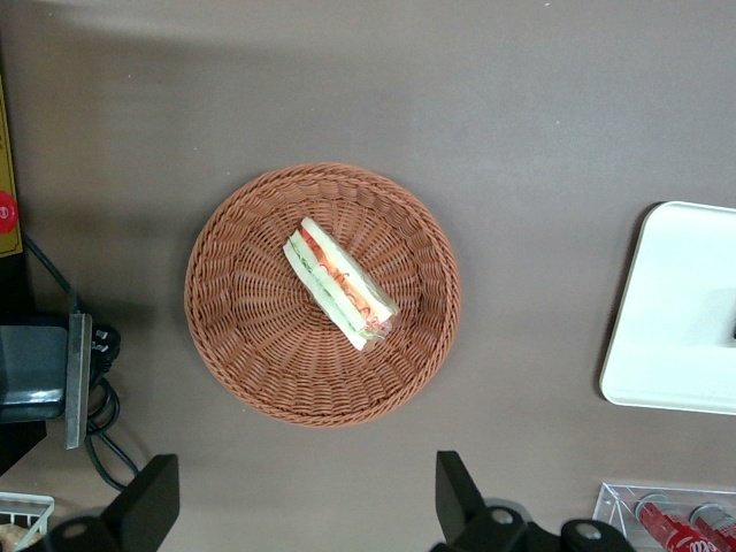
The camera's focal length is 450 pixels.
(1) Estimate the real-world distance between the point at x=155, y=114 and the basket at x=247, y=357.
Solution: Roughly 0.284 metres in a straight line.
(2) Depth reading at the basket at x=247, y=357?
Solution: I'd say 0.522 metres.
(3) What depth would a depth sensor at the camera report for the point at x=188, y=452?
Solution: Roughly 0.572 metres from the viewpoint.
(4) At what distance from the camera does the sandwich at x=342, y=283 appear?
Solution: Looks like 0.425 metres.
